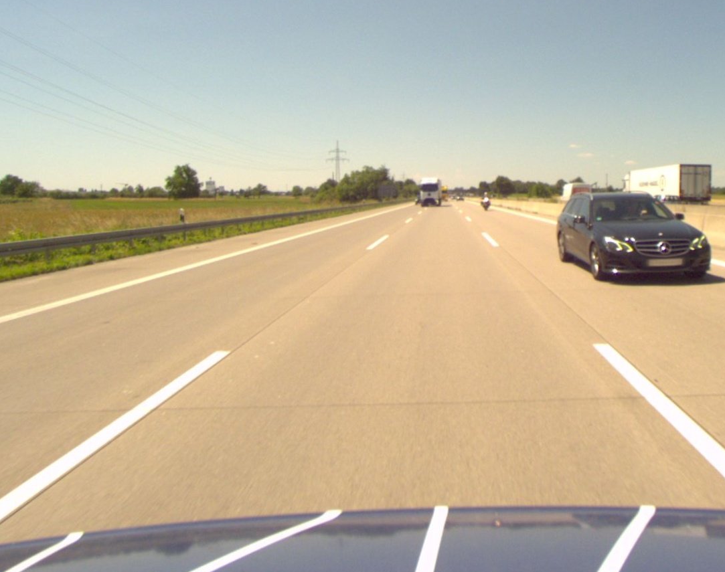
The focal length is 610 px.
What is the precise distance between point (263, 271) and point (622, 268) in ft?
26.0

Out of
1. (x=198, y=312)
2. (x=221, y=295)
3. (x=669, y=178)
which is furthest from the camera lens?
(x=669, y=178)

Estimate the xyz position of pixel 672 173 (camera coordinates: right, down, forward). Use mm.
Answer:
(26537, -9411, 47902)

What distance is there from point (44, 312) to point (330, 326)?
508cm

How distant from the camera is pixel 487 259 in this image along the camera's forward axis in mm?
14727

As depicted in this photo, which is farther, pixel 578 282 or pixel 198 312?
pixel 578 282

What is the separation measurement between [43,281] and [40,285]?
933 mm

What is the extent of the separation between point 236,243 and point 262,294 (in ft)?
43.9

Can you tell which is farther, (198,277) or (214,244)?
(214,244)

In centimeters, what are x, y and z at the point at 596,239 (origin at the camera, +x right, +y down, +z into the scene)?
(510, -99, 1253)

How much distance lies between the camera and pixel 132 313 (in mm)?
9919

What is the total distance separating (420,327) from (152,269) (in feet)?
33.4

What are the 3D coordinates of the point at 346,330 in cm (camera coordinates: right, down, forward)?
(-12, 52, 778)

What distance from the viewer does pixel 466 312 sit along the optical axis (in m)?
8.49

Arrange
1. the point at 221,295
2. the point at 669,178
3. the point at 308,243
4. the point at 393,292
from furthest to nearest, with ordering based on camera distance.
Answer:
the point at 669,178, the point at 308,243, the point at 221,295, the point at 393,292

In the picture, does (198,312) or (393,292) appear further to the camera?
(393,292)

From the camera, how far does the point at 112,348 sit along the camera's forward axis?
7632 millimetres

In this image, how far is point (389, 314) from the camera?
339 inches

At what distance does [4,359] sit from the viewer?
747 centimetres

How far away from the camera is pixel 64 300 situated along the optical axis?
11.6 m

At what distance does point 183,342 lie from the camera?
7.71 m

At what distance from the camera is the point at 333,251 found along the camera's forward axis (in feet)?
60.6

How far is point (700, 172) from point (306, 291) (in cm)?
4376
